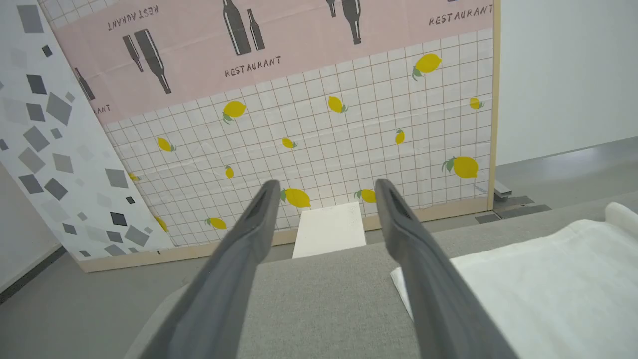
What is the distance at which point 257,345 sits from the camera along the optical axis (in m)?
0.285

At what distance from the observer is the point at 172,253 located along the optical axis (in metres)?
1.075

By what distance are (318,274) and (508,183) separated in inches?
41.51

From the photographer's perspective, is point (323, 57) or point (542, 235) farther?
point (323, 57)

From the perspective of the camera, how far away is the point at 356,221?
2.666 feet

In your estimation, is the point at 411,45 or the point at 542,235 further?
the point at 411,45

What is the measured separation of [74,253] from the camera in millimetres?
1115

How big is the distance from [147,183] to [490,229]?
1065 millimetres

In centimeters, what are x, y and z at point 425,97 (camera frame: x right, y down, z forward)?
(33.7, -22.6, 74.7)

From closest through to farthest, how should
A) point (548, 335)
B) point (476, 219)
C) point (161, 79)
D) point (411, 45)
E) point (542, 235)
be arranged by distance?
point (548, 335), point (542, 235), point (411, 45), point (161, 79), point (476, 219)

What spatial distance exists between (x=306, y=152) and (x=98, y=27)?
728 millimetres

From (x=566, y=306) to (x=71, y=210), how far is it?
1.494m

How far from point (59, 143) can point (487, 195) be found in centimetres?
157.5

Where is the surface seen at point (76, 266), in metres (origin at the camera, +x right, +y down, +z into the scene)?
(-1.296, 0.518, 1.277)

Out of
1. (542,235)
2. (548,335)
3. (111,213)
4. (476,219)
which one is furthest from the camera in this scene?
(111,213)

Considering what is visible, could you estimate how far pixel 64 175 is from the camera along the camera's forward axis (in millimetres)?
923

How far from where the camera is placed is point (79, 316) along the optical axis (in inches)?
36.41

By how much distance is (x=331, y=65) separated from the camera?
0.723 metres

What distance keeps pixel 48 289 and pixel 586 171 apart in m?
2.534

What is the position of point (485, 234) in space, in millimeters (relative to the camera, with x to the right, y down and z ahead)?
(250, 93, 352)

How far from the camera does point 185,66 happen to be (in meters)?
0.740

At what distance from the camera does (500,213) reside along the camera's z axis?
0.883 meters

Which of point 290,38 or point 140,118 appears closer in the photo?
point 290,38
